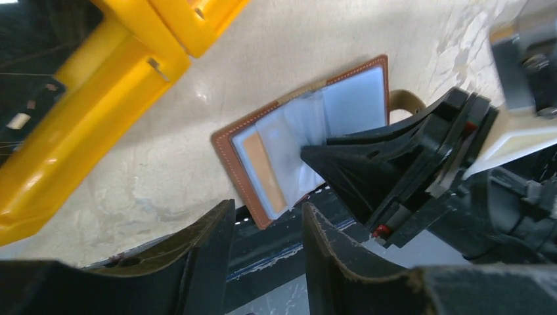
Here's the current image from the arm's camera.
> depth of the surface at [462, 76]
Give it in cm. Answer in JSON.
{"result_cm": 33.1}
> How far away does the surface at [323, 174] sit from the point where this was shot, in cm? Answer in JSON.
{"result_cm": 23.1}
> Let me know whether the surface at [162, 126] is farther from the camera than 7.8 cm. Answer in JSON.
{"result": true}
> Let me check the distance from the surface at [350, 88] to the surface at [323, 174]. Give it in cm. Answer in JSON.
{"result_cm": 7.6}
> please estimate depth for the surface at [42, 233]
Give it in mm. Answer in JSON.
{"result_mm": 174}
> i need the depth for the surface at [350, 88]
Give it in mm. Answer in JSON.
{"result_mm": 237}
